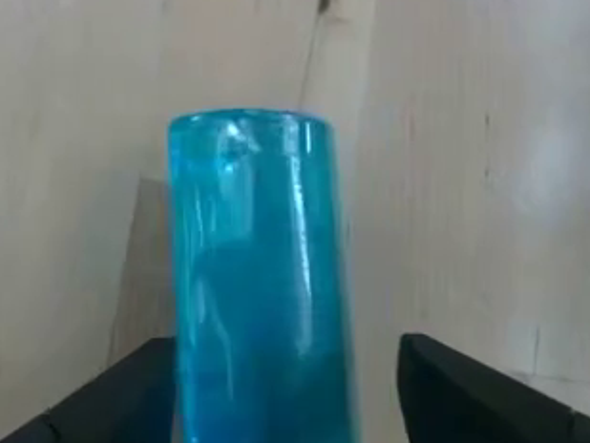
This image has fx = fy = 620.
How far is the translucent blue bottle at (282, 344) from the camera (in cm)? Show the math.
Real span: about 2.7 cm
Edge pixels: (180, 353), (348, 339)
Apparent span = sqrt((348 - 180)^2 + (353 - 339)^2) = 169 px
Depth = focal length * real span / apparent span = 620 * 2.7 / 169 = 9.9 cm
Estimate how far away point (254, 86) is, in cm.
13.0
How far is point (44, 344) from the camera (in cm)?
11.1
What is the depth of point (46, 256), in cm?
11.3
